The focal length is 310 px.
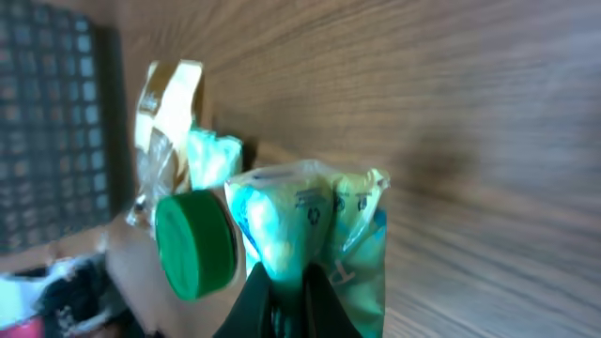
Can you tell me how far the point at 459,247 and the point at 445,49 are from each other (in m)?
0.091

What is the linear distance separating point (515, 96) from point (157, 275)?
0.528 meters

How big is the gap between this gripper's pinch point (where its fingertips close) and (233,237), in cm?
8.7

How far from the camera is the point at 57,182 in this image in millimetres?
447

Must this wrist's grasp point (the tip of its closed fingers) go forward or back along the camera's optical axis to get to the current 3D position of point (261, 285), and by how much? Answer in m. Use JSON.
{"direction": "back", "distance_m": 0.018}

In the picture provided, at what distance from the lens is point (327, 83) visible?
188 mm

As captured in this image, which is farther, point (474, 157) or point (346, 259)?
point (474, 157)

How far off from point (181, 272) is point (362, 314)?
11.9 cm

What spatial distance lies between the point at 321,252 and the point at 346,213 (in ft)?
0.046

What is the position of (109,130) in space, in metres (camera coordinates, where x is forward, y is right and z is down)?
(0.494, -0.308, -0.060)

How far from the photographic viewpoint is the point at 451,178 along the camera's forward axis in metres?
0.140

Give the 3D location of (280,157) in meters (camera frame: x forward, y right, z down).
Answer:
(0.229, -0.013, -0.008)

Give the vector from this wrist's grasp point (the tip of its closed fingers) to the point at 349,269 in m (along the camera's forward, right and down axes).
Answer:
(0.002, 0.017, -0.002)

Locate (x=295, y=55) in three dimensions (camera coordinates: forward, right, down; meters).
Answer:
(0.205, -0.002, -0.075)

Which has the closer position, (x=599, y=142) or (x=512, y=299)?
(x=599, y=142)

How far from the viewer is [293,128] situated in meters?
0.215

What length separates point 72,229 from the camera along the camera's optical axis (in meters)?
0.476

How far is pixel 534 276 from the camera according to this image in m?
0.121

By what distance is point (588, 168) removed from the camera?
10.6 centimetres

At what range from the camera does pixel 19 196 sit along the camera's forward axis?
0.415 meters

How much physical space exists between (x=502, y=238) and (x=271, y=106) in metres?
0.165

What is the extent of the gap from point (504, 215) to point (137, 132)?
0.383 metres

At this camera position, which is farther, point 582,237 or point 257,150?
point 257,150

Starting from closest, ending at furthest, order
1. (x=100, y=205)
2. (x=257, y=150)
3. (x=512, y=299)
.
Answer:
(x=512, y=299) → (x=257, y=150) → (x=100, y=205)

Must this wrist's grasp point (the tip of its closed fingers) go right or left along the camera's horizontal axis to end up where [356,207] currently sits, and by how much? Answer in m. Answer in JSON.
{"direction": "right", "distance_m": 0.018}

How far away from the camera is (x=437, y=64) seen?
13.9 centimetres

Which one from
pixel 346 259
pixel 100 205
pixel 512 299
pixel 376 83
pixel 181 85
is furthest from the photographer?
pixel 100 205
